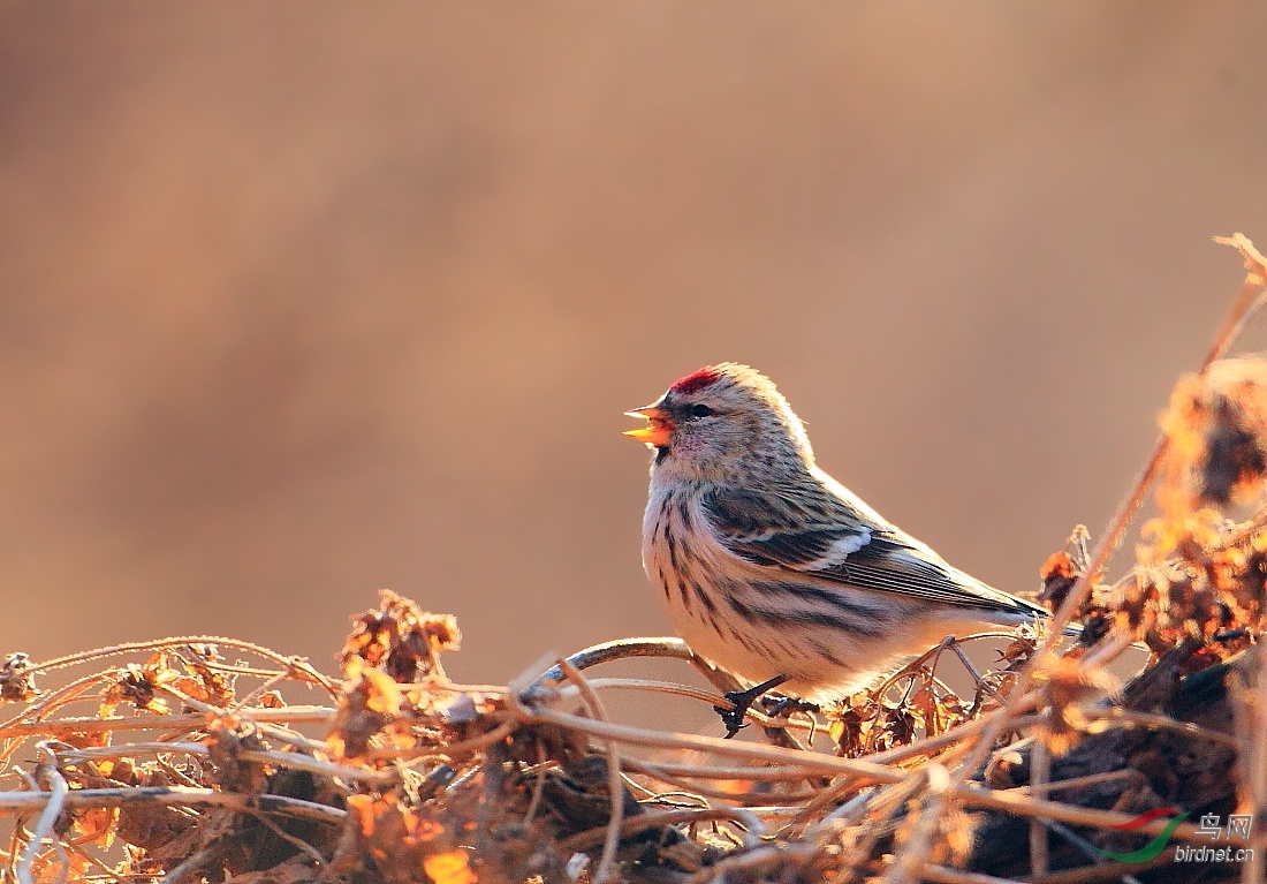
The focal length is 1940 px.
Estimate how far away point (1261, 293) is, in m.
0.260
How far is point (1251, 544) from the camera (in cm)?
27.1
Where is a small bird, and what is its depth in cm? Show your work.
Position in the image: (788, 550)
Edge pixels: (629, 413), (917, 652)
Apparent size = √((917 - 629)² + (652 - 413)²) = 374 px
Physical size ≈ 8.4 cm
Depth = focal length · physical size / apparent size = 1940 · 8.4 / 374 = 43.6 cm
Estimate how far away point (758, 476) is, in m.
0.470
